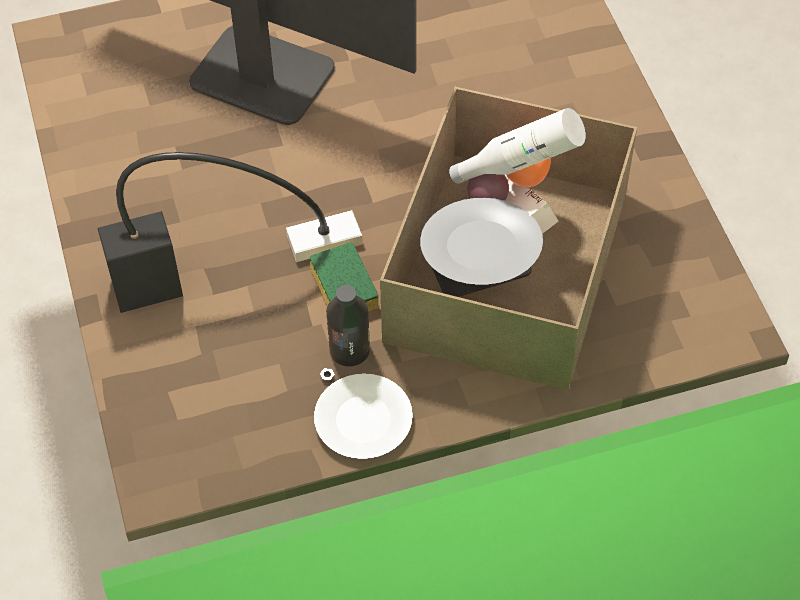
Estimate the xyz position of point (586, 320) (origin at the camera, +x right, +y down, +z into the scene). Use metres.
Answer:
(0.287, 0.032, 2.466)

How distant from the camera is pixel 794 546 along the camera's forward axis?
220.0 cm

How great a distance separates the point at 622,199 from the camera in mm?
2616

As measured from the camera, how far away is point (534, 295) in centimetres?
255.7

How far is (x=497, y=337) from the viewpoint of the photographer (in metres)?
2.401

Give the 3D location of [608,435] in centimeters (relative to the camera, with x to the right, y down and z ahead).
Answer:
(23.5, 15.2, 180.6)

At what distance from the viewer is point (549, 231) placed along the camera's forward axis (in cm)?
262.9

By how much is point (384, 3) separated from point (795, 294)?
1.436 meters

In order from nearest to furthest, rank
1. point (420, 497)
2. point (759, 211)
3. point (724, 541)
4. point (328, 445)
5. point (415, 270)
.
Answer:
point (420, 497)
point (724, 541)
point (328, 445)
point (415, 270)
point (759, 211)

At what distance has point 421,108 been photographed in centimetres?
278.8

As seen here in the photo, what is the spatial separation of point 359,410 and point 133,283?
0.407m

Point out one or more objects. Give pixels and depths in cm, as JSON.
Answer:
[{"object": "monitor", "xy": [294, 69], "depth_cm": 282.9}, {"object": "bottle", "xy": [524, 146], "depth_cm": 242.7}]

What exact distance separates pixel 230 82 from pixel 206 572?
4.160 feet

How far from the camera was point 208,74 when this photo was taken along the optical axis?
2.824m

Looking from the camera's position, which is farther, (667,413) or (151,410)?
(667,413)

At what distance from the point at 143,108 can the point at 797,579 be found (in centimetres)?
134.6

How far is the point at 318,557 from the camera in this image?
1.796m

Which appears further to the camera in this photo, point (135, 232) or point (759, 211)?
point (759, 211)
